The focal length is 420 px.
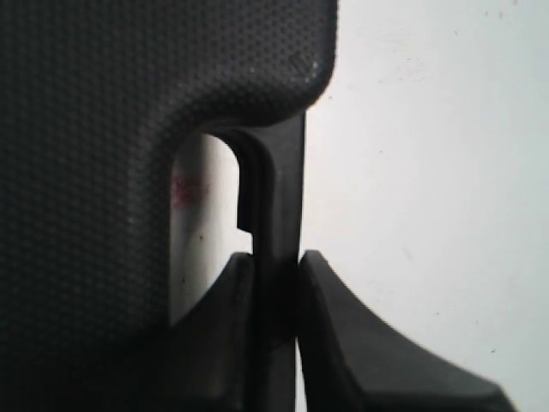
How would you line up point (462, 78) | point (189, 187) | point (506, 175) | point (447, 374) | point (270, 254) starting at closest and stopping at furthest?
point (447, 374), point (270, 254), point (189, 187), point (462, 78), point (506, 175)

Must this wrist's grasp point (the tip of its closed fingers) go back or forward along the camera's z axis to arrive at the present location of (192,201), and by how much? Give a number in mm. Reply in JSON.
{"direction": "forward", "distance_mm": 31}

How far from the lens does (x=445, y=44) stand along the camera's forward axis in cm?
19.7

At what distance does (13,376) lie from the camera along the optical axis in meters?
0.071

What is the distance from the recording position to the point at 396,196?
192mm

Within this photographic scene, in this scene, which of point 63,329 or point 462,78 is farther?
point 462,78

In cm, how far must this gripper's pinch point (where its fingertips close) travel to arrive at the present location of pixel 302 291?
1.8

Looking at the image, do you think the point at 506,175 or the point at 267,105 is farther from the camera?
the point at 506,175

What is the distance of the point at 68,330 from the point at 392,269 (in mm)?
152

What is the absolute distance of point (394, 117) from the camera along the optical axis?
0.613ft

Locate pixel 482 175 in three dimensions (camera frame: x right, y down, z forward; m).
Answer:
(0.107, -0.006, 0.217)

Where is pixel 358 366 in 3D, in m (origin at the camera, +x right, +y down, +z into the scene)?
(0.013, 0.026, 0.062)

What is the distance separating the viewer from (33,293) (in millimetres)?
71

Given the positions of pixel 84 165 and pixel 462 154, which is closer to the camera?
pixel 84 165

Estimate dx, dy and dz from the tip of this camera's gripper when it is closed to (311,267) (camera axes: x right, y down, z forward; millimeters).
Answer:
(8, -12, -15)

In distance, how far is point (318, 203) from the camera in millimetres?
173

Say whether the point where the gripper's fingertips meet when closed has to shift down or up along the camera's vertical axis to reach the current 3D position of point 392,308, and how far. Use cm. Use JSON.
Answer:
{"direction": "down", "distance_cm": 2.5}

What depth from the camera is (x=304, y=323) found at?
10.4cm

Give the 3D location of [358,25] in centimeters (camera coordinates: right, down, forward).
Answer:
(3.5, -6.6, 17.3)

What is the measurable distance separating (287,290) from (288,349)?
1.7 centimetres

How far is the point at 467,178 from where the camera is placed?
8.36 inches

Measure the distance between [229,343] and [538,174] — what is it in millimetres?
232

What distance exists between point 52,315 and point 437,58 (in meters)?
0.185

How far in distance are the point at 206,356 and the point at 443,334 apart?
0.606ft

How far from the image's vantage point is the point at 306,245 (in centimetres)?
17.2

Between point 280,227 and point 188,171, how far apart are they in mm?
56

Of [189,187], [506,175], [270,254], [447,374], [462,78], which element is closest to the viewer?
[447,374]
